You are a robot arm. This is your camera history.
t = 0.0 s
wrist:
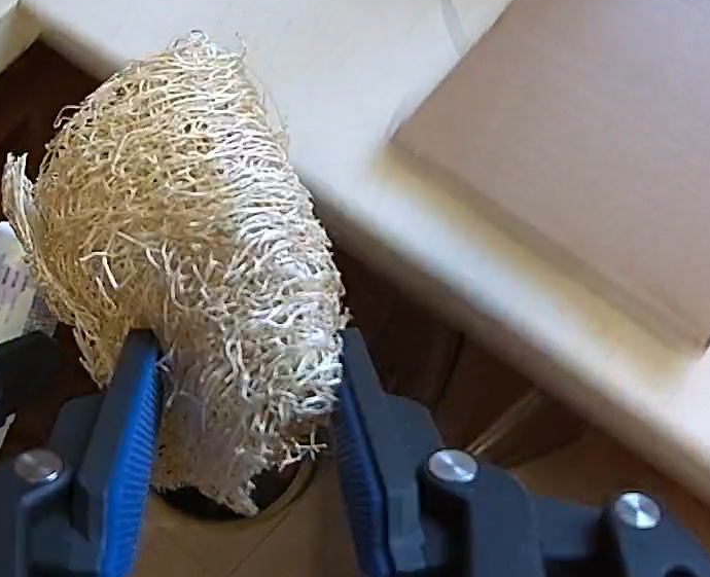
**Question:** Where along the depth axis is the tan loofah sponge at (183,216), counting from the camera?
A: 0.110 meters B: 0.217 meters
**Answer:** A

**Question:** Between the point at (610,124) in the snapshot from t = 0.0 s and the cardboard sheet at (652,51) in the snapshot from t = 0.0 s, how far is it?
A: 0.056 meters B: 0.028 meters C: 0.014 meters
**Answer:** A

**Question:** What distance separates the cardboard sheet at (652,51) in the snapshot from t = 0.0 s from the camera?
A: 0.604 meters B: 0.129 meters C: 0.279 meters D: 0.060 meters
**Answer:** C

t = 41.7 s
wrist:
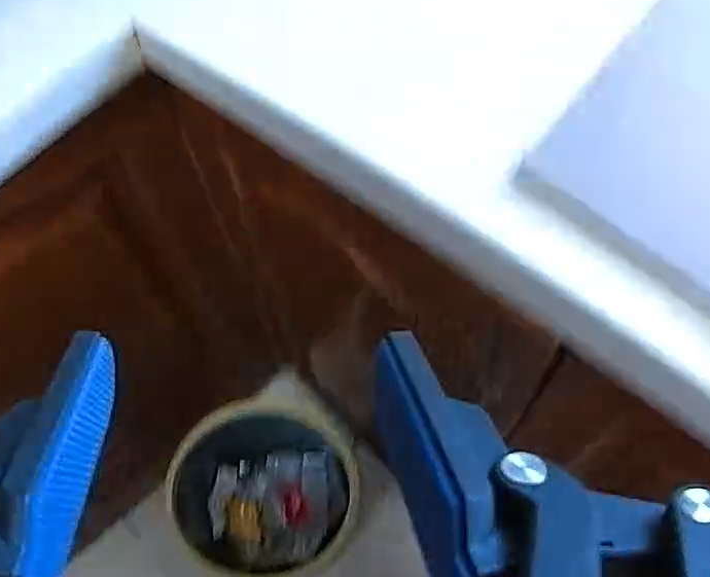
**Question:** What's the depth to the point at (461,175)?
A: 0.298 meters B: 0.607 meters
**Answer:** A

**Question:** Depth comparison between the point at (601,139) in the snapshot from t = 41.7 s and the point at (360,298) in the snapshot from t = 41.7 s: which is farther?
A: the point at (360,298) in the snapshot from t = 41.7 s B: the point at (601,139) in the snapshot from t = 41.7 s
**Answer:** A

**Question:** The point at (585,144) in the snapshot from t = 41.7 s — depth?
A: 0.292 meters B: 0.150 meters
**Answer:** A

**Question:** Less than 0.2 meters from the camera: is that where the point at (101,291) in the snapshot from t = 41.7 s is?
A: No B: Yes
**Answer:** A

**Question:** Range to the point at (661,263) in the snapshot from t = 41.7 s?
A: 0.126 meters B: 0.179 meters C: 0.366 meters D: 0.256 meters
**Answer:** D

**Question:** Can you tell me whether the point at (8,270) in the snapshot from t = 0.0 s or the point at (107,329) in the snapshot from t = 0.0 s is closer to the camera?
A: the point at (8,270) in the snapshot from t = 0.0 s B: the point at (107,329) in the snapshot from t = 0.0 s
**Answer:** B

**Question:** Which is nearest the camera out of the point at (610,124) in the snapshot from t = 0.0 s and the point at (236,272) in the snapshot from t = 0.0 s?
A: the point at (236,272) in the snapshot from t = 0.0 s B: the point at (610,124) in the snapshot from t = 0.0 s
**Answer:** A

